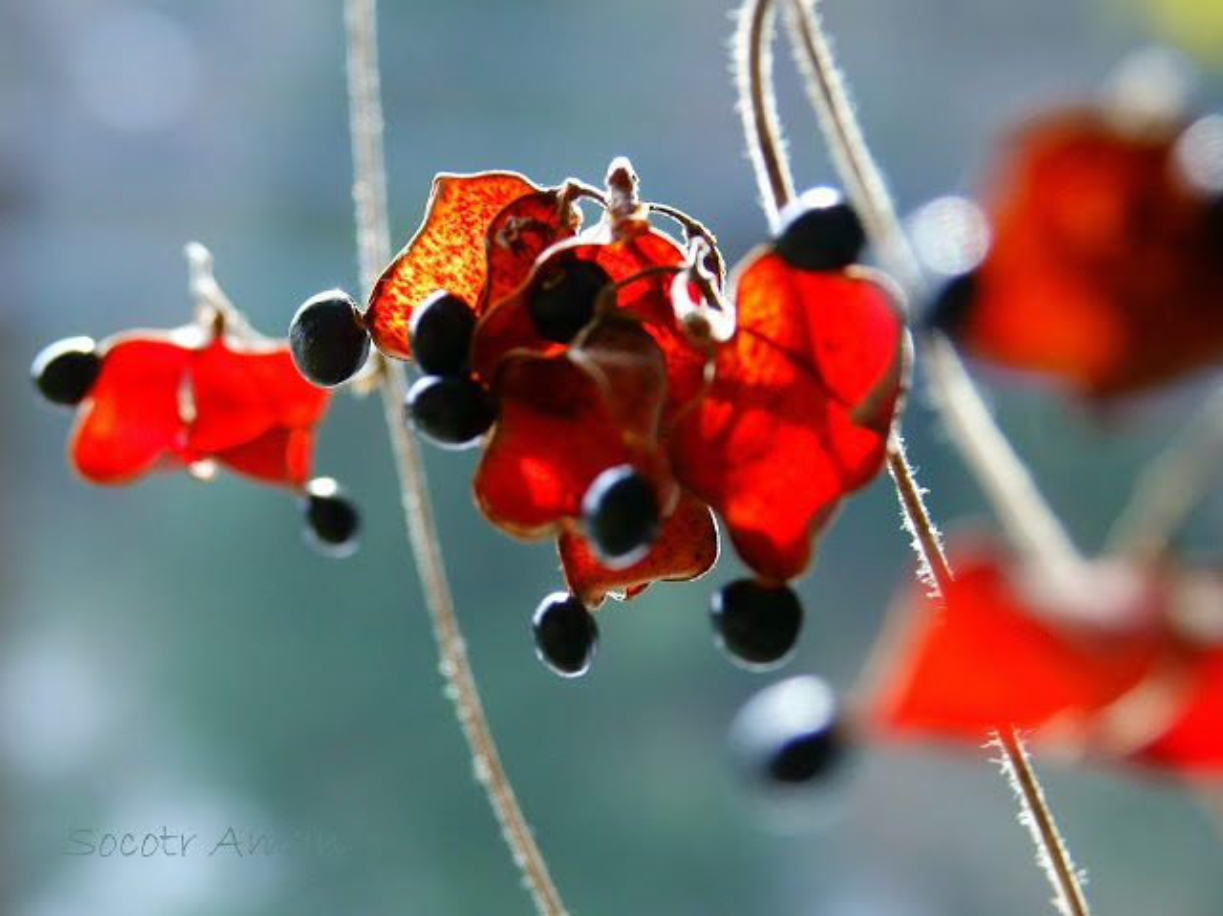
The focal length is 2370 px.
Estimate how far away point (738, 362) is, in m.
0.126
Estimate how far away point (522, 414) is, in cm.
12.7
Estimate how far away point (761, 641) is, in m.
0.118
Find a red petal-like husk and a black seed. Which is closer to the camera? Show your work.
Red petal-like husk: pixel (793, 410), depth ≈ 12.6 cm
Black seed: pixel (790, 735), depth ≈ 9.7 cm
Depths: 9.7 < 12.6
Closer to the camera: black seed
